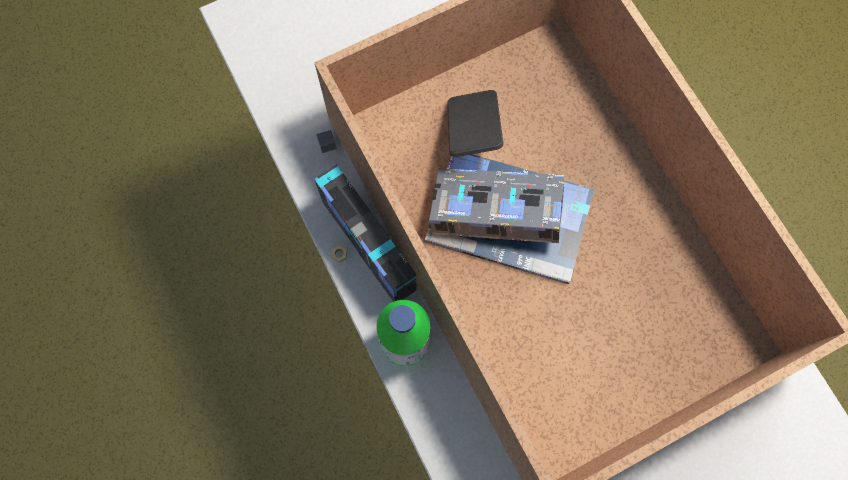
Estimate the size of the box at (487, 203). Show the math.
True span ≈ 17.0 cm
Endpoints: (433, 200), (561, 209)
Span in pixels = sqrt((561 - 433)^2 + (209 - 200)^2) = 128 px
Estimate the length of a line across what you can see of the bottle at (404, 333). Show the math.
True span ≈ 6.1 cm
Endpoints: (377, 333), (429, 333)
Span in pixels = 429 - 377 = 52 px
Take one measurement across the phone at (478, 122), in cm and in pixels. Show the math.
True span ≈ 7.1 cm
Endpoints: (448, 126), (499, 120)
Span in pixels = sqrt((499 - 448)^2 + (126 - 120)^2) = 51 px
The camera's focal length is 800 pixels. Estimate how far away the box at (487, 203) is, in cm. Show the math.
Distance from the camera = focal length * true span / span in pixels = 800 * 17.0 / 128 = 106.2 cm
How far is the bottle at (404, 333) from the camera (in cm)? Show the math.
Distance from the camera = focal length * true span / span in pixels = 800 * 6.1 / 52 = 93.8 cm
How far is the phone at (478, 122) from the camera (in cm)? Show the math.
Distance from the camera = focal length * true span / span in pixels = 800 * 7.1 / 51 = 111.4 cm
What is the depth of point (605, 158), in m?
1.150
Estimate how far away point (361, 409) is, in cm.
193.0
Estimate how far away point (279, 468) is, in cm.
189.1
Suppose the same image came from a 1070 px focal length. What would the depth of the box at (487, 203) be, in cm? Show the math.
Distance from the camera = focal length * true span / span in pixels = 1070 * 17.0 / 128 = 142.1 cm
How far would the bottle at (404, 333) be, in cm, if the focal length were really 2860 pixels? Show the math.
Distance from the camera = focal length * true span / span in pixels = 2860 * 6.1 / 52 = 335.5 cm
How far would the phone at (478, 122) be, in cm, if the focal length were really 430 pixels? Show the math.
Distance from the camera = focal length * true span / span in pixels = 430 * 7.1 / 51 = 59.9 cm
